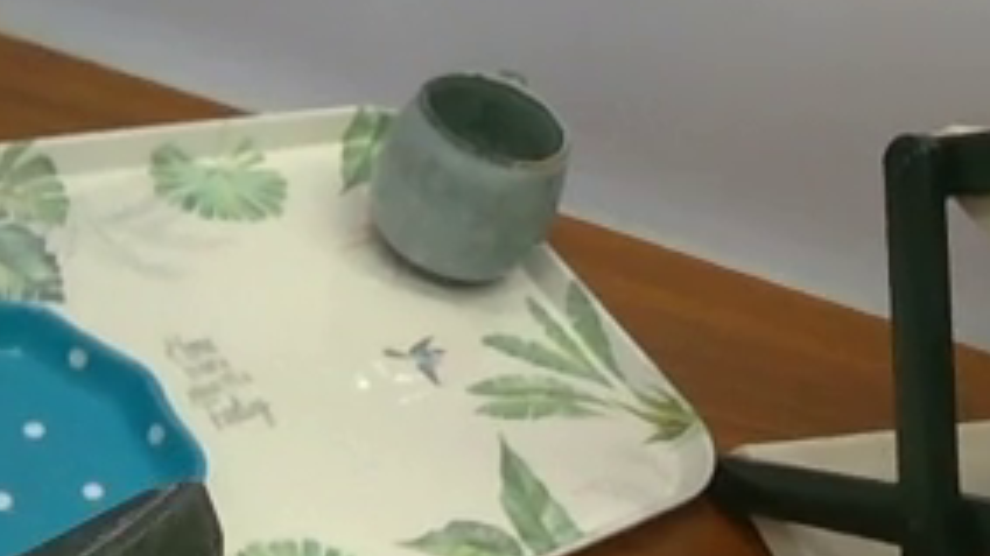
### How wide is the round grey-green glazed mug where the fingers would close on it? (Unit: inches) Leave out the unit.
3.7

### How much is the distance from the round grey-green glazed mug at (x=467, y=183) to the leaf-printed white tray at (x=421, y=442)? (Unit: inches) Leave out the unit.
5.1

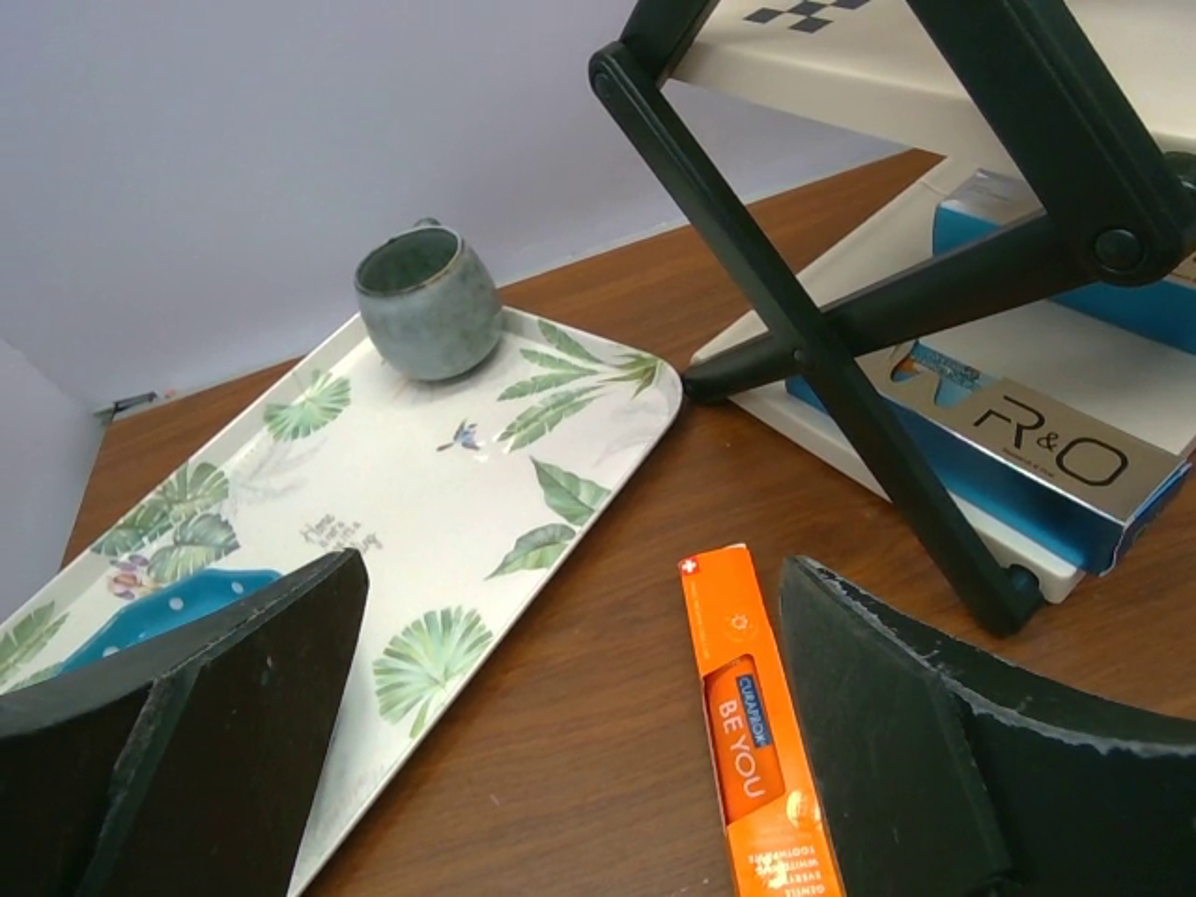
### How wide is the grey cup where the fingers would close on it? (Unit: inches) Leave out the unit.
3.6

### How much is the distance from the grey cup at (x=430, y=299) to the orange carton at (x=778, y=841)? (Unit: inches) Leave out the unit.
14.4

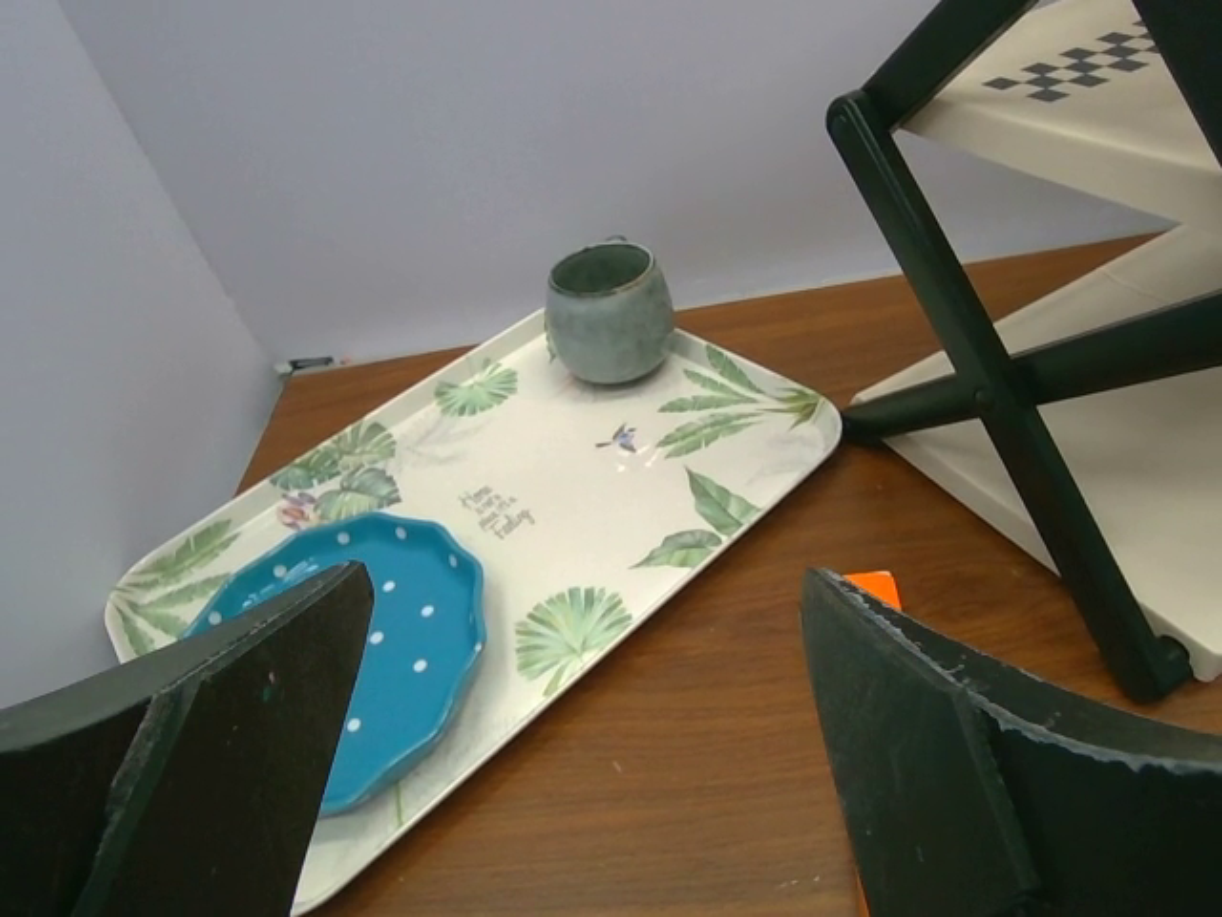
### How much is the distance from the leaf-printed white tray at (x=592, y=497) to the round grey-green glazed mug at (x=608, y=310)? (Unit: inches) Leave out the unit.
5.2

